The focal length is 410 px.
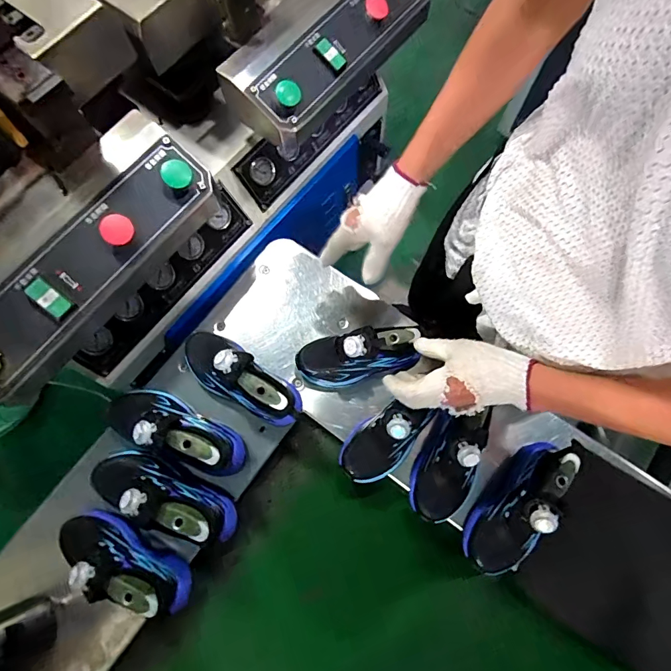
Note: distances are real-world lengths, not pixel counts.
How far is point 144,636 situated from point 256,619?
0.161m

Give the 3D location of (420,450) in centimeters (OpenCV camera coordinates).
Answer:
(13.4, 18.2, 64.2)

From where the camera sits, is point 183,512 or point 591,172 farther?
point 183,512

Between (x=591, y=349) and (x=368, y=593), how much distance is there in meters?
0.497

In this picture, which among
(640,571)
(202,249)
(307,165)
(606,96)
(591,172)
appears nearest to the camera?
(606,96)

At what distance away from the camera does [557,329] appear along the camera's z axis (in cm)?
42.4

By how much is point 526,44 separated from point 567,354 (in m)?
0.316

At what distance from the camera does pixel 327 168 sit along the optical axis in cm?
91.6

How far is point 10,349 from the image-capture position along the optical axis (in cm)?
63.2

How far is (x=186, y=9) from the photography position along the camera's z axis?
60.1 cm

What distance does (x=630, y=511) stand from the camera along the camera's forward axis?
0.634m

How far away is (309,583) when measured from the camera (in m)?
0.647

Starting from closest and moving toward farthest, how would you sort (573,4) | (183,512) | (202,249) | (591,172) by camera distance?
(591,172), (573,4), (183,512), (202,249)

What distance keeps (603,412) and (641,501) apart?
374 millimetres

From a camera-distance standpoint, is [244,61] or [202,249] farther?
[202,249]

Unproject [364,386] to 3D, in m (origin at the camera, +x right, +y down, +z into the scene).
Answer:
(0.048, 0.086, 0.677)

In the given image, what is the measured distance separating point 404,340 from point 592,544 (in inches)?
16.96

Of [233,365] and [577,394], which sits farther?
[233,365]

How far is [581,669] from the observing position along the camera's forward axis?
69.0cm

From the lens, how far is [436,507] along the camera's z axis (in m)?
0.583

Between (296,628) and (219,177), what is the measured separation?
0.780m

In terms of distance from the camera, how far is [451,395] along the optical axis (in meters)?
0.460

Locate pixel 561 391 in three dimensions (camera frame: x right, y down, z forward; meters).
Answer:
(0.236, 0.058, 0.422)
